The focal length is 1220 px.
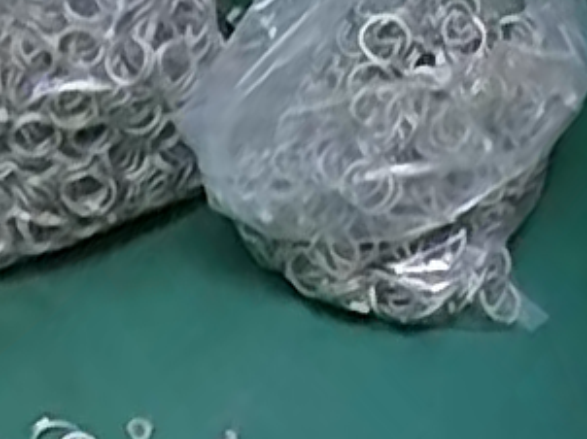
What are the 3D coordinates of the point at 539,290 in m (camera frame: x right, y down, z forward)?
(0.104, 0.030, 0.512)

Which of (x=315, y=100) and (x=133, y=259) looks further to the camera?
(x=133, y=259)

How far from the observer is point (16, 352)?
522mm

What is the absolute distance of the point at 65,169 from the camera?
510 millimetres

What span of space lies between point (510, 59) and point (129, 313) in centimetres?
19.3

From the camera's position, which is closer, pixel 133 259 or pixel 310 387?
pixel 310 387

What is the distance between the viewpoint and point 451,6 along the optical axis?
532 mm

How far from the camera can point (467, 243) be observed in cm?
50.6

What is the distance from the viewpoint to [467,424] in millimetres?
492

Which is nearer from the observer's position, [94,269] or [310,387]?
[310,387]

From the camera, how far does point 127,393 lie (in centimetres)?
50.4

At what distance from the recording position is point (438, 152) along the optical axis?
0.484m

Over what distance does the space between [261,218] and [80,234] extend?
92 millimetres

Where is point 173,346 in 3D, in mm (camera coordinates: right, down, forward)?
(-50, 54, 514)

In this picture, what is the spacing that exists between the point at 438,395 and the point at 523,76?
5.29 inches

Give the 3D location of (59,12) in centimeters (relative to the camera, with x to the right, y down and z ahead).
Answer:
(-9.2, -8.1, 49.3)

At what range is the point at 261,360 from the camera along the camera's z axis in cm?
50.6

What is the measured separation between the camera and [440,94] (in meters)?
0.485

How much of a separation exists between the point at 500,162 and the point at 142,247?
16.5 cm

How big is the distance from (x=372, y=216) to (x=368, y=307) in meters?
0.044

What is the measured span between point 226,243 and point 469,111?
0.409 feet
